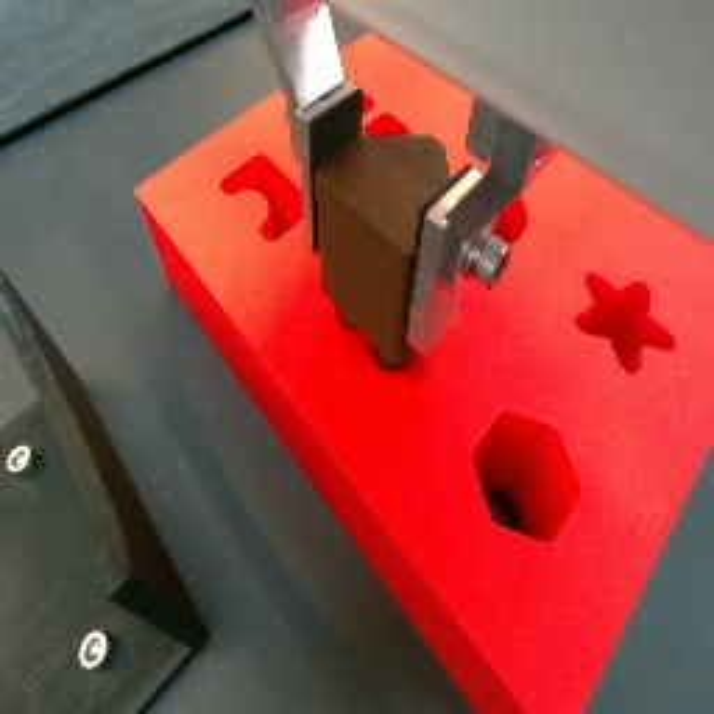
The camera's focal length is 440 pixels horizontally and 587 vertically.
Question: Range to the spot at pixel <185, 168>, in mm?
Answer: Around 206 millimetres

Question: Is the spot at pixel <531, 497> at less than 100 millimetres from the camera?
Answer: No

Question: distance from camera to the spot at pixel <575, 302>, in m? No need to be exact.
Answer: Around 0.17 metres

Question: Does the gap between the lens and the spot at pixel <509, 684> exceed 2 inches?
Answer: Yes

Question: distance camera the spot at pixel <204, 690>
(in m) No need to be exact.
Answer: Around 0.16 metres

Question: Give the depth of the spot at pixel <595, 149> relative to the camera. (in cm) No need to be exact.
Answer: Around 6 centimetres

